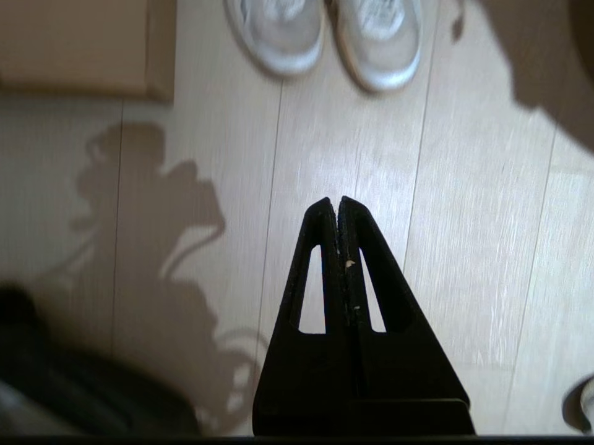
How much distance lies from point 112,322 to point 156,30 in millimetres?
391

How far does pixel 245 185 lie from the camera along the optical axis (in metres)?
0.556

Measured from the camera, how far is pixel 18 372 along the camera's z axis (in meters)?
0.324

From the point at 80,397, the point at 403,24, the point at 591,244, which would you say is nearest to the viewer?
the point at 80,397

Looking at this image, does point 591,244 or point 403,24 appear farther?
point 591,244

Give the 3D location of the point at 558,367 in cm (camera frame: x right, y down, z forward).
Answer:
(42.4, 23.6, 63.2)

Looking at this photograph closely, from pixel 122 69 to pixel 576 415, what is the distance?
0.879 meters

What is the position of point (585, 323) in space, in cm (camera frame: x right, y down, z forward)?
(46.5, 16.3, 62.7)

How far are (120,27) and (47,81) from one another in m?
0.147

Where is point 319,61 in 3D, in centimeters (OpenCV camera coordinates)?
(3.1, -21.9, 54.0)

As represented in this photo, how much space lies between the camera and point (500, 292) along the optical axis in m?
0.608

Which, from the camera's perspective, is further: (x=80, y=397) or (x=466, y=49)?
(x=466, y=49)

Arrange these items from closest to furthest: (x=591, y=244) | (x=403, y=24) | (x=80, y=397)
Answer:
(x=80, y=397) → (x=403, y=24) → (x=591, y=244)

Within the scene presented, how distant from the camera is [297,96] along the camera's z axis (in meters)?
0.544

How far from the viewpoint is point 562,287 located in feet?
2.019

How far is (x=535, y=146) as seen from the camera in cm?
58.1

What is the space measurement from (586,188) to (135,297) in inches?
27.16

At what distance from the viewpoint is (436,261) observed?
593mm

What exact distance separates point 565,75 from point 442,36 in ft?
0.643

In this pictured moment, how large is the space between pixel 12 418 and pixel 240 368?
31.8 cm

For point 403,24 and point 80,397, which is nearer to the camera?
point 80,397

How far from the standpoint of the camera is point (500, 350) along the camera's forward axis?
62.0cm

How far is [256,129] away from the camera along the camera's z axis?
0.546 metres
